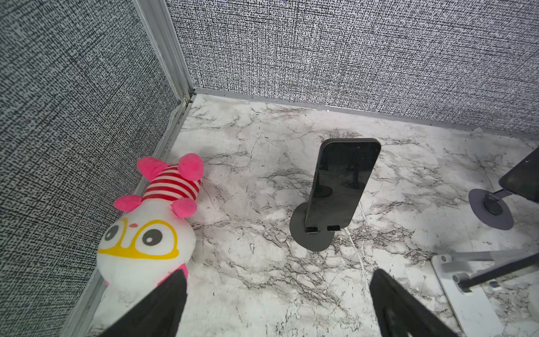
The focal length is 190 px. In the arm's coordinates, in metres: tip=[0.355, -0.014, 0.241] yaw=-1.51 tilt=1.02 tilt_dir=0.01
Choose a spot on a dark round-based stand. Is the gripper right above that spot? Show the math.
Dark round-based stand: pixel (313, 241)
Going straight down, the gripper lands at: (265, 292)
Error right in the image ≈ 0.084 m
Error up in the image ≈ 0.072 m
Image right, in the arm's axes = (cos(yaw), sin(yaw)) = (cos(-1.51), sin(-1.51)) = (0.061, -0.998)
Image up, in the arm's axes = (-sin(yaw), cos(yaw)) = (0.998, 0.061)
Move = error right × image right + error up × image up = 0.084 × (0.061, -0.998) + 0.072 × (0.998, 0.061) = (0.077, -0.079) m
New position = tip + move = (0.355, -0.014) + (0.077, -0.079) = (0.432, -0.093) m
Distance to move = √(0.077² + (-0.079)²) = 0.110 m
Lined up (within 0.02 m)? 0.110 ≥ 0.02, so no
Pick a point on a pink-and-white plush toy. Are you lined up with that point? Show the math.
Pink-and-white plush toy: pixel (151, 228)
Going straight down, the gripper lands at: (265, 292)
Error right in the image ≈ -0.156 m
Error up in the image ≈ 0.070 m
Image right, in the arm's axes = (cos(yaw), sin(yaw)) = (cos(-1.51), sin(-1.51)) = (0.061, -0.998)
Image up, in the arm's axes = (-sin(yaw), cos(yaw)) = (0.998, 0.061)
Move = error right × image right + error up × image up = -0.156 × (0.061, -0.998) + 0.070 × (0.998, 0.061) = (0.060, 0.160) m
New position = tip + move = (0.355, -0.014) + (0.060, 0.160) = (0.415, 0.146) m
Distance to move = √(0.060² + 0.160²) = 0.171 m
Lined up (within 0.02 m)? 0.171 ≥ 0.02, so no
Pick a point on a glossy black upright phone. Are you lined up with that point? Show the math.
Glossy black upright phone: pixel (341, 183)
Going straight down, the gripper lands at: (265, 292)
Error right in the image ≈ 0.092 m
Error up in the image ≈ 0.109 m
Image right, in the arm's axes = (cos(yaw), sin(yaw)) = (cos(-1.51), sin(-1.51)) = (0.061, -0.998)
Image up, in the arm's axes = (-sin(yaw), cos(yaw)) = (0.998, 0.061)
Move = error right × image right + error up × image up = 0.092 × (0.061, -0.998) + 0.109 × (0.998, 0.061) = (0.114, -0.085) m
New position = tip + move = (0.355, -0.014) + (0.114, -0.085) = (0.469, -0.099) m
Distance to move = √(0.114² + (-0.085)²) = 0.142 m
Lined up (within 0.02 m)? 0.142 ≥ 0.02, so no
